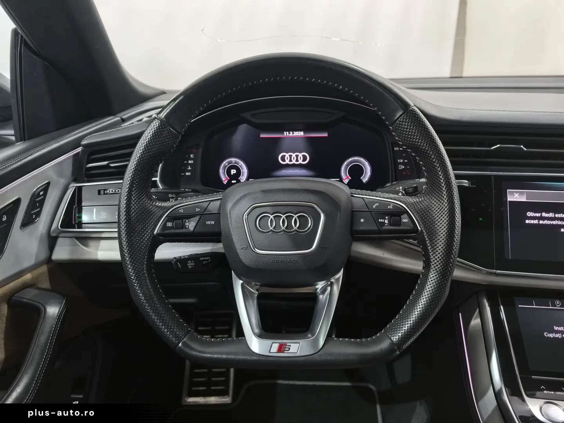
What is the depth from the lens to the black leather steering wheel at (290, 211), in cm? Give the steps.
Edges: (118, 217), (461, 217)
Real span across the view ≈ 38.3 cm
Span in the image = 461 − 118 = 343 px
Focal length ≈ 440 px
Distance from the camera = focal length × real span ÷ span in the image = 440 × 38.3 ÷ 343 = 49.1 cm
